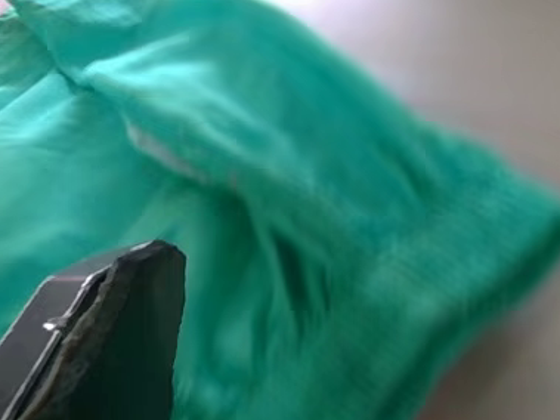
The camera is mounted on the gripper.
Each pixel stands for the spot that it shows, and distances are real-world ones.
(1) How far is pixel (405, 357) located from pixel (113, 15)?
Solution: 20.7 cm
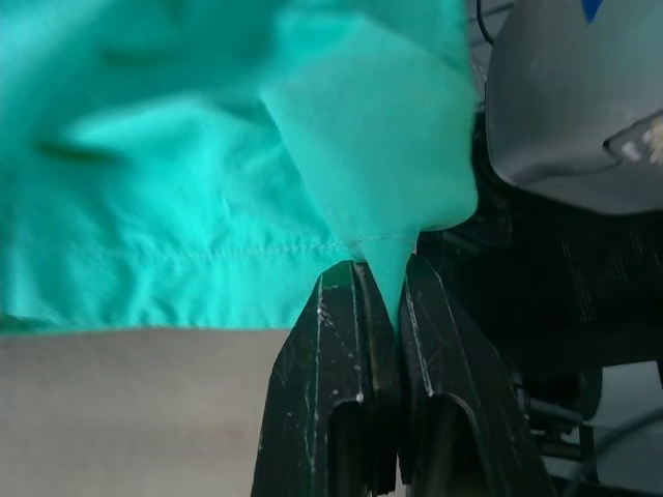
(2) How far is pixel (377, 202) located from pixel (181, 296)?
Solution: 7.0 cm
